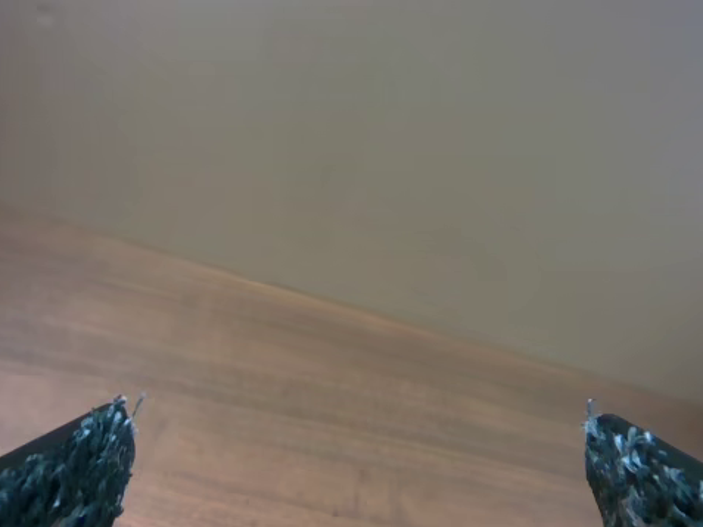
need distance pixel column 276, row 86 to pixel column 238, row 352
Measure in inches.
12.1 in.

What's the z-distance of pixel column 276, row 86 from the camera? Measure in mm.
559 mm.

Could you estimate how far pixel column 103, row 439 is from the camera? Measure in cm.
8.6 cm.

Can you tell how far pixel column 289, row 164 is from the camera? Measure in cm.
59.4 cm.

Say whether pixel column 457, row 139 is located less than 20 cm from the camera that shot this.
No.

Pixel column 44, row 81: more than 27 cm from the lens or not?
Yes.

